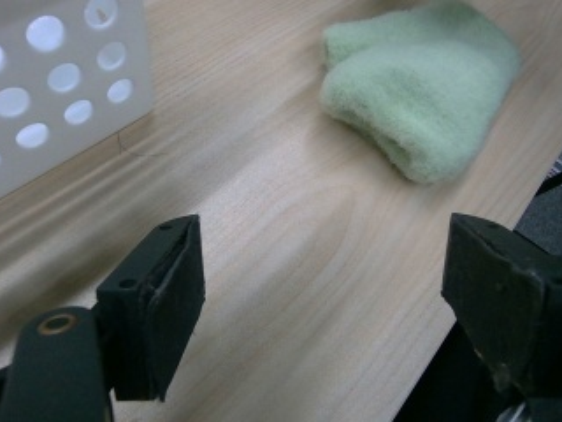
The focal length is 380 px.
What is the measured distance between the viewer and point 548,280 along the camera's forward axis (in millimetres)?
63

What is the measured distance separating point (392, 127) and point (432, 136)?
1.6 centimetres

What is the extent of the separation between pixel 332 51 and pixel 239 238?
0.095 m

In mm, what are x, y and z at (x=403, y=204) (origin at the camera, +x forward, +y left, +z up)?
(157, -51, 3)

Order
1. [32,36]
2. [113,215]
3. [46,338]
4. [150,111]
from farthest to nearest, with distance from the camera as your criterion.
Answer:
[150,111] > [113,215] > [32,36] > [46,338]

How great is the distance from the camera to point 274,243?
139 millimetres

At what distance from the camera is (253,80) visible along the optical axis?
17.1cm

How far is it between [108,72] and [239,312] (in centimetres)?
8.5

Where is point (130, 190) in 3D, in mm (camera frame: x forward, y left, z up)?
(138, 53, 7)

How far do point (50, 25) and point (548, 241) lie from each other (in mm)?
1211

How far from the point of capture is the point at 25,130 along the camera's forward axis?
0.112m

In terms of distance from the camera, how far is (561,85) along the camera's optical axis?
8.42 inches

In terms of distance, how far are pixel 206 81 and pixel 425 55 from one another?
0.305ft

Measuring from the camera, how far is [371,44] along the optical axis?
6.57 inches

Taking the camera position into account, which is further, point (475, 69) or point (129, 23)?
point (475, 69)

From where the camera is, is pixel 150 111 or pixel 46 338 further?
pixel 150 111

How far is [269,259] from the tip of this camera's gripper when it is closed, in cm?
3.1

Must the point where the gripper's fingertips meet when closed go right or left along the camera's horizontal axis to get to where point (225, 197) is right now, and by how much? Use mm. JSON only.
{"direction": "left", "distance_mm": 34}

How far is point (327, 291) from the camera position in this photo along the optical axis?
135 mm

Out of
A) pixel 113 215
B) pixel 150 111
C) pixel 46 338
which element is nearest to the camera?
pixel 46 338

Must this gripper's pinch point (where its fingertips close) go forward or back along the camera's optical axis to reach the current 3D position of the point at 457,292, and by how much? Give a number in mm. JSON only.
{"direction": "back", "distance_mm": 23}

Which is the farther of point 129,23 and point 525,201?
point 525,201

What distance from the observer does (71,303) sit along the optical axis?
11.8 centimetres

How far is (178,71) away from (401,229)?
115mm

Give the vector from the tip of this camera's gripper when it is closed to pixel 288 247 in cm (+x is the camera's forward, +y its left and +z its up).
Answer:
(2.7, 1.1, -0.6)

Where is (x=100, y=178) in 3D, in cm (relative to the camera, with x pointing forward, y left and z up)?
(13.8, 6.4, 1.2)

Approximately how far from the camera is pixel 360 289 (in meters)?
0.138
